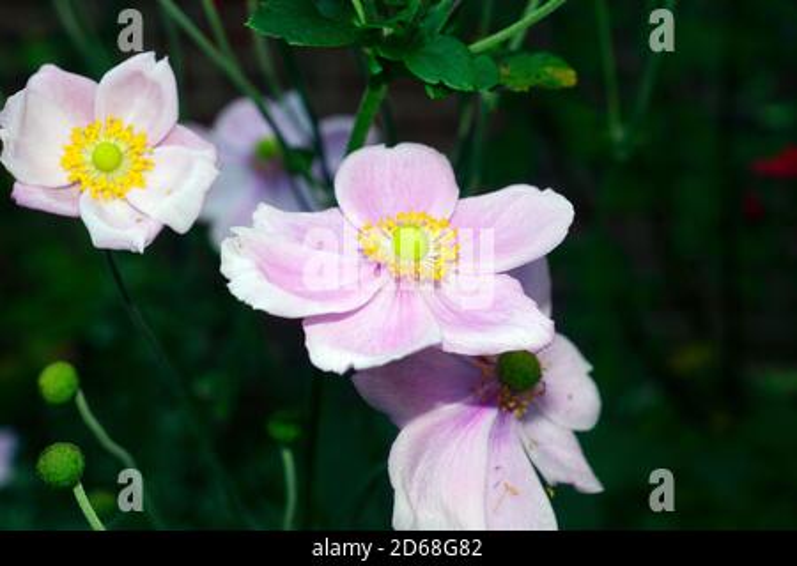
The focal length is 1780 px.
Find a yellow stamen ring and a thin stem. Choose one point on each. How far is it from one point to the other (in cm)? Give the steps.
Yellow stamen ring: pixel (411, 244), depth ≈ 34.0 cm
Thin stem: pixel (176, 390), depth ≈ 37.1 cm
Offset across the image ≈ 5.7 cm
Depth offset = 37.1 − 34.0 = 3.1 cm
Distance = √(offset across the image² + depth offset²) = √(5.7² + 3.1²) = 6.5 cm
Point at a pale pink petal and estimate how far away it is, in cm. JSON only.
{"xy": [298, 264], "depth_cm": 33.0}
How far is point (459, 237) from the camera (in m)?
0.35
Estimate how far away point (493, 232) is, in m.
0.34
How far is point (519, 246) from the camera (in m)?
0.34
